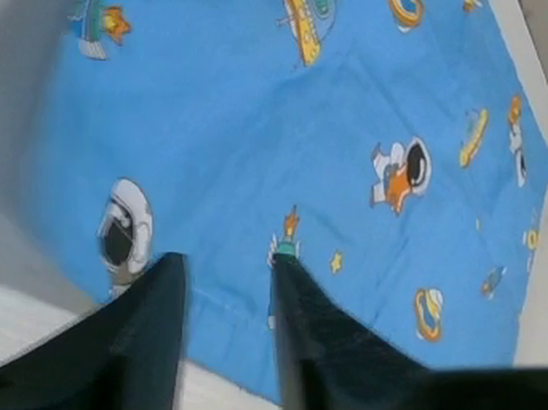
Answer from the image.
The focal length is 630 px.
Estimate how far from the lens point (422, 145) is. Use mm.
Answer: 415 millimetres
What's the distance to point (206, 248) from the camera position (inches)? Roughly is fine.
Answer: 10 inches
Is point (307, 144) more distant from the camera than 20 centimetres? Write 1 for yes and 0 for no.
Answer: 1
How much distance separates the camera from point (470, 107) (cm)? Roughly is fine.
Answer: 48 centimetres
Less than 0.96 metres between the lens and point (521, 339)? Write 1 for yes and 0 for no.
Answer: 1
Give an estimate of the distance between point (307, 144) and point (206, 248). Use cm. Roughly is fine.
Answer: 8 centimetres
